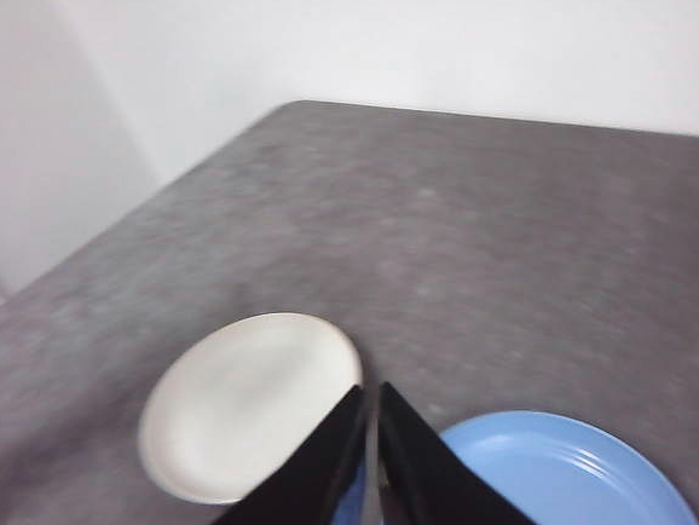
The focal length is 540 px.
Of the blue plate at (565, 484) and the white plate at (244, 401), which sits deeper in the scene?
white plate

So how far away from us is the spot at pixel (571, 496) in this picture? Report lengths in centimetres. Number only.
37.8

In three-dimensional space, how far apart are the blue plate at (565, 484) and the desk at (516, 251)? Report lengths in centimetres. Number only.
26.2

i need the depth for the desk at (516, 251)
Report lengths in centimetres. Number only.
58.2

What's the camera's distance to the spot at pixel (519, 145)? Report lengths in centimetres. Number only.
73.8

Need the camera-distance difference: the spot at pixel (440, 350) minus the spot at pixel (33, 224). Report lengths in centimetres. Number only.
-76.0

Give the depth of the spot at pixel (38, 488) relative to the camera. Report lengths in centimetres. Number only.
50.1

